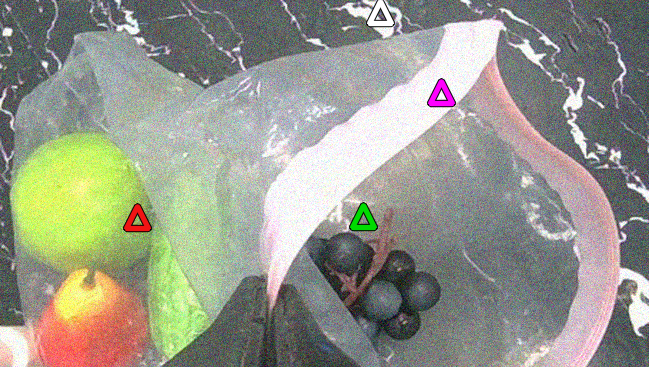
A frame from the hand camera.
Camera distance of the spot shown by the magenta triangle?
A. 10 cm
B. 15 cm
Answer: B
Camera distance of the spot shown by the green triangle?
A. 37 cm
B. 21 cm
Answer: A
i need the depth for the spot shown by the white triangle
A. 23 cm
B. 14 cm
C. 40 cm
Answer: C
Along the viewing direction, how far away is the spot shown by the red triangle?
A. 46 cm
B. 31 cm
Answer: B
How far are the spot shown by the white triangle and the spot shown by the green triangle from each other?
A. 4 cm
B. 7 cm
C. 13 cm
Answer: C
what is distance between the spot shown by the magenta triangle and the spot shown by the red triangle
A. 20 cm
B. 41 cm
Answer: A
